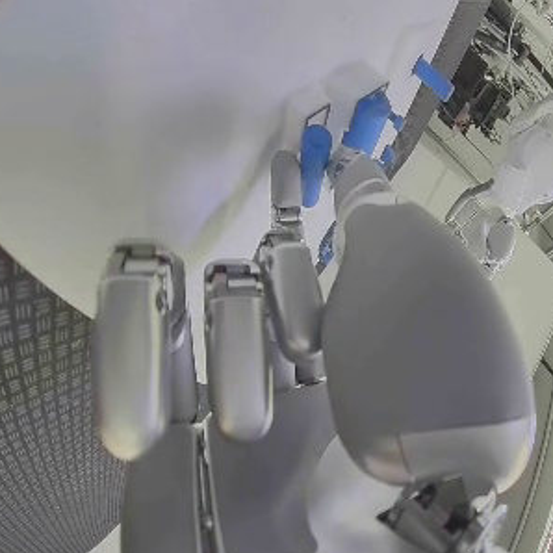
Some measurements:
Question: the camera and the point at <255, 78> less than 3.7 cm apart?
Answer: No

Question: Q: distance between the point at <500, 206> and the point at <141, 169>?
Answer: 39.2 cm

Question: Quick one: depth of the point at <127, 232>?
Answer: 8.5 cm

